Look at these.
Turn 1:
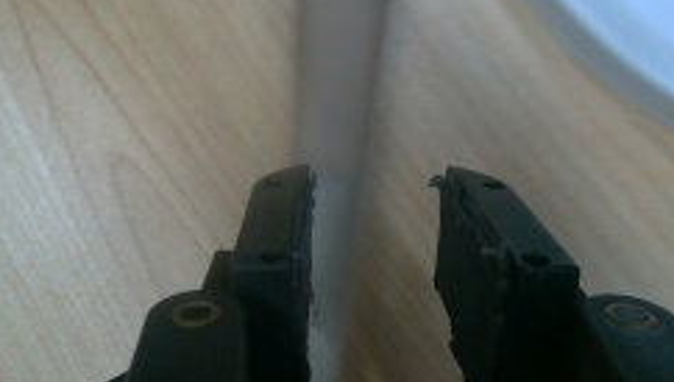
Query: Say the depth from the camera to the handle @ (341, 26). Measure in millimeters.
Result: 150
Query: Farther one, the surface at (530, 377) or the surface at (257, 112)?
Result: surface at (257, 112)
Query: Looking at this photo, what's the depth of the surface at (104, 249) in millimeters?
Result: 138
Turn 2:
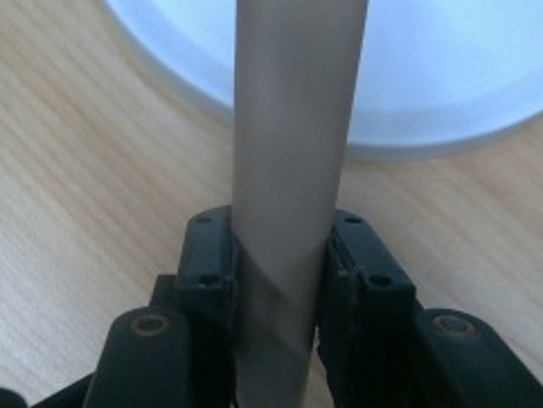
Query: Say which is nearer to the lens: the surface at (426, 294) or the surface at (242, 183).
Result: surface at (242, 183)
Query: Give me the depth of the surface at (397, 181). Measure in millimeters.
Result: 165
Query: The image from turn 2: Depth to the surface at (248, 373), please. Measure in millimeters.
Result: 95
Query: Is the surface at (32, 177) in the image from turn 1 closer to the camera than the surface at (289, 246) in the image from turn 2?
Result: no
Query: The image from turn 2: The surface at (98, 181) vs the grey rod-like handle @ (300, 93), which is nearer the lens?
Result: grey rod-like handle @ (300, 93)
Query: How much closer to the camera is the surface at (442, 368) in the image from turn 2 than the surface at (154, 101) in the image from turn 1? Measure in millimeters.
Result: 79
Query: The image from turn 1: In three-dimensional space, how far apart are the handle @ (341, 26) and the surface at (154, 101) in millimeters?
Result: 49
